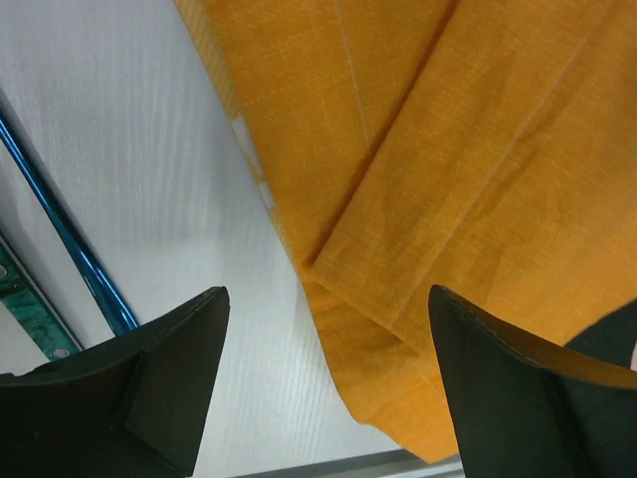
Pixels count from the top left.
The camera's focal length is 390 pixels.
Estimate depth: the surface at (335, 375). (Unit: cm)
around 19.1 cm

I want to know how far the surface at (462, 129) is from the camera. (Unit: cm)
around 15.9 cm

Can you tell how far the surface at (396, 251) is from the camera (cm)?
around 17.5 cm

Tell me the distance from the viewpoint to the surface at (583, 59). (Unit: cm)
around 14.4 cm

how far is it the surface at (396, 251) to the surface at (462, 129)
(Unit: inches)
around 2.3 in

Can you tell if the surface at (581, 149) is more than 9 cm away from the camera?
yep

